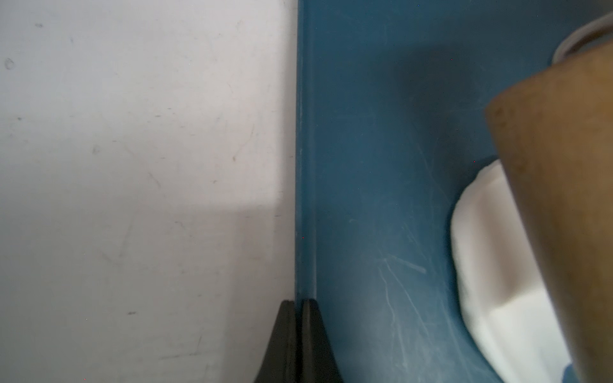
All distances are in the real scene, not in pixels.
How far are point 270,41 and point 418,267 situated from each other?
12.8 cm

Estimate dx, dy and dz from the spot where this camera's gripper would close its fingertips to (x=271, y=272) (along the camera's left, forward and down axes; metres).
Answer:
(0.014, 0.005, -0.013)

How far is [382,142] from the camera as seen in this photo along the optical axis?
4.17 inches

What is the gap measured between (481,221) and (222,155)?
123mm

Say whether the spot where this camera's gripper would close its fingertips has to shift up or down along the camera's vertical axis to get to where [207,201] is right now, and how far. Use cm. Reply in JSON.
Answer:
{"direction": "up", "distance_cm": 4.4}

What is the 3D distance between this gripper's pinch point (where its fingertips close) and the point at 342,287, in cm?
2.0

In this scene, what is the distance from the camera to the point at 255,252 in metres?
0.101

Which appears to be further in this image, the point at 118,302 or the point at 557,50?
the point at 557,50

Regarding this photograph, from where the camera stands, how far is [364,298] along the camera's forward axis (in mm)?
97

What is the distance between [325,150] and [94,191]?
4.26 inches

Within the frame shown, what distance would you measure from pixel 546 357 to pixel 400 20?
0.530ft

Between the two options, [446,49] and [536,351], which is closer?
[536,351]

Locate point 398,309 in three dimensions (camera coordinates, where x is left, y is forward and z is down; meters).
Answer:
(-0.043, 0.097, 0.051)

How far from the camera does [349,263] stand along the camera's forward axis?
0.099m

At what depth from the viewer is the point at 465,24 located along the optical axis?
0.116 m

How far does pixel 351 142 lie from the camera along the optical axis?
10.6 cm

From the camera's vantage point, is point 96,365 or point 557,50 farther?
point 557,50

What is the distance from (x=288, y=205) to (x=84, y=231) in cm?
9.2

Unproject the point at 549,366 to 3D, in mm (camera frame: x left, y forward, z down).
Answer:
(-104, 91, 71)

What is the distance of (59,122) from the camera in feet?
0.332

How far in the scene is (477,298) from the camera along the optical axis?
0.092m

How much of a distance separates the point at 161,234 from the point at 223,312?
0.044 metres

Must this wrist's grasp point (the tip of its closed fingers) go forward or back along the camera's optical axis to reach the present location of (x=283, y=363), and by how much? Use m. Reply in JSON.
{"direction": "back", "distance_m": 0.035}

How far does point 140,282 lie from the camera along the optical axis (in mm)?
95

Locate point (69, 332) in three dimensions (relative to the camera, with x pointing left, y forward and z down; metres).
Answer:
(0.099, 0.091, 0.058)
